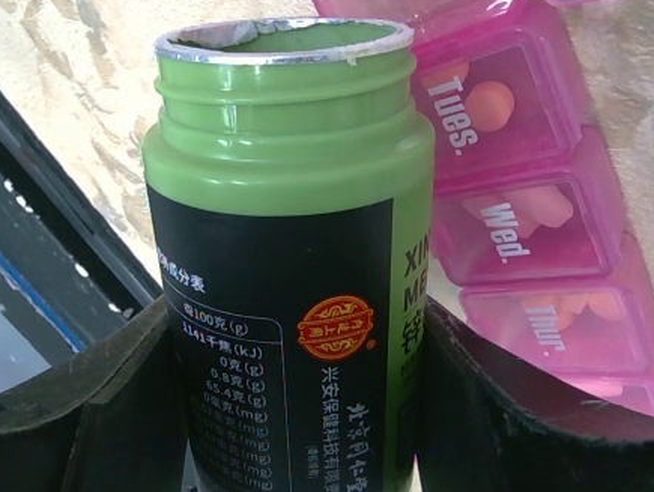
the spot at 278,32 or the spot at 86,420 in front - the spot at 86,420
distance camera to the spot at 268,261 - 8.6 cm
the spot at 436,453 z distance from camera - 11.6 cm
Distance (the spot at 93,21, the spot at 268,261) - 13.2 cm
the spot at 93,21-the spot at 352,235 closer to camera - the spot at 352,235
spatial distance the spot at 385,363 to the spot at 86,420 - 5.0 cm
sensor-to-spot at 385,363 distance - 10.1 cm
